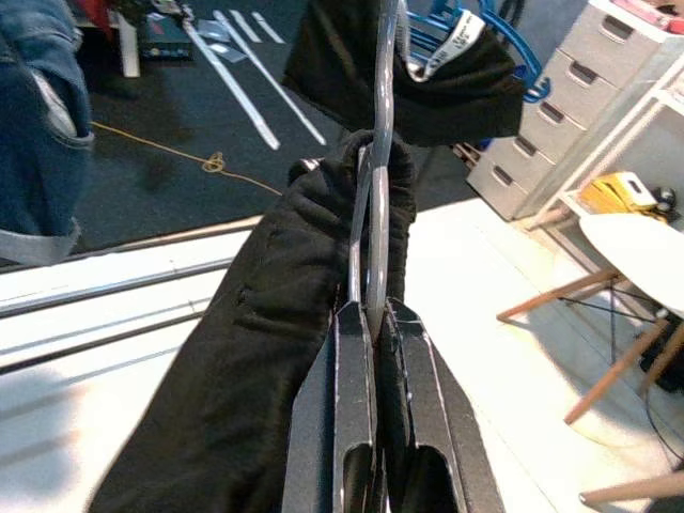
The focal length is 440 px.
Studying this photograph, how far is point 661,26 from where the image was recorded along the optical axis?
4.324 ft

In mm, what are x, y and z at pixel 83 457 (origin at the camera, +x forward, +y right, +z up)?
(807, -485, -381)

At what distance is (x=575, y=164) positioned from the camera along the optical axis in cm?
164.6

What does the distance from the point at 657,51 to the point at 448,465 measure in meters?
1.67

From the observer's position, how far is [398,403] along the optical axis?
2.89 inches

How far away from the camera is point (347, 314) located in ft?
0.29

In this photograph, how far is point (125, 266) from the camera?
1.04 meters

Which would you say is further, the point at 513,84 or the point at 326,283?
the point at 513,84

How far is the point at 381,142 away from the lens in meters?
0.11

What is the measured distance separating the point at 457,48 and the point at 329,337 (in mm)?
690

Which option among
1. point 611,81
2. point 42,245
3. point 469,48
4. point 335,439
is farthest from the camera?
point 611,81

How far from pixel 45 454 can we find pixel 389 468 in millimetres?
968

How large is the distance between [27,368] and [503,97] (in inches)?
40.34

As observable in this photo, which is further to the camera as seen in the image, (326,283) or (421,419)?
(326,283)

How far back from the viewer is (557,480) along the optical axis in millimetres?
1106

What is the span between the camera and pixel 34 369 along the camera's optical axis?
0.85 m

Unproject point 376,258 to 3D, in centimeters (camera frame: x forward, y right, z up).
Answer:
(10.2, 0.8, -0.1)

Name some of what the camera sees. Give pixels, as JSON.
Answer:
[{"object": "hanger", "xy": [379, 161]}]
